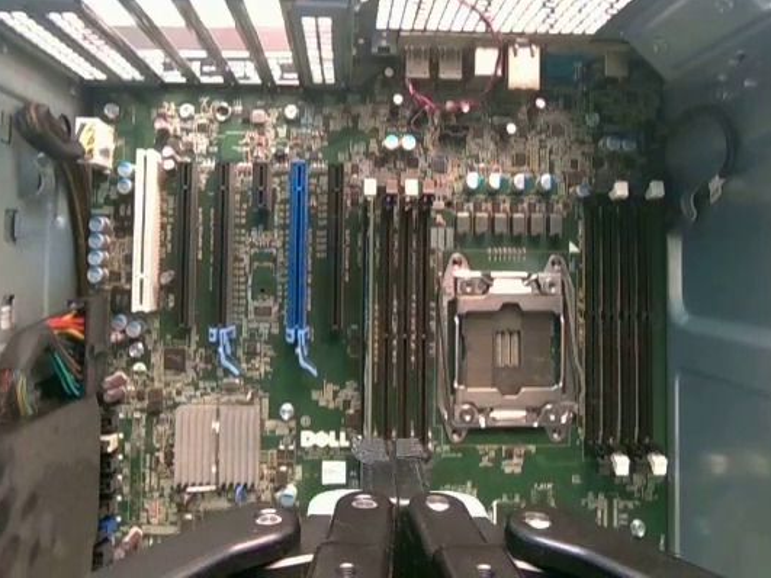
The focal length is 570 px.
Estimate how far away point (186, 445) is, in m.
0.303
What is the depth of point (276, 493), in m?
0.312
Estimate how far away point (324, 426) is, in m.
0.315
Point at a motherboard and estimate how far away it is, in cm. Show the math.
Location: (336, 273)
Edge pixels: (112, 308), (664, 301)
Size in the image = √((664 - 112)² + (308 - 301)²) = 552 px
True size ≈ 30.8 cm
Distance from the camera = focal length · true size / size in the image = 570 · 30.8 / 552 = 31.8 cm
